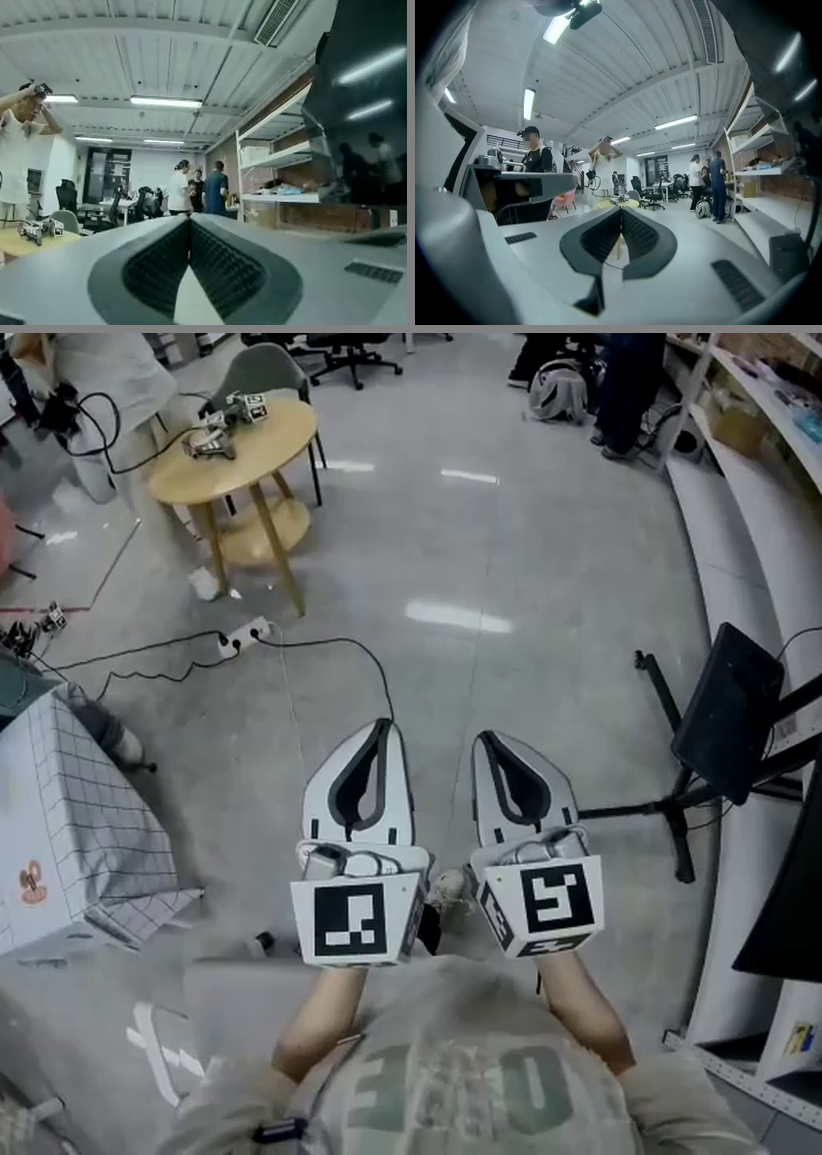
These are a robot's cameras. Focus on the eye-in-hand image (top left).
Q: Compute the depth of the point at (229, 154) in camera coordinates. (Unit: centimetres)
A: 482.2 cm.
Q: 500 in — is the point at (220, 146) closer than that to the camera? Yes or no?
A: Yes.
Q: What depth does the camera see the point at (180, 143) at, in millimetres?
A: 5439 mm.
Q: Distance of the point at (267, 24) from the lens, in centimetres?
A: 140.3 cm.
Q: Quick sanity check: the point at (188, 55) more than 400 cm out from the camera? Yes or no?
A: No.
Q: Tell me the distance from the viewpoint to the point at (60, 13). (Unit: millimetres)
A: 1155 mm.
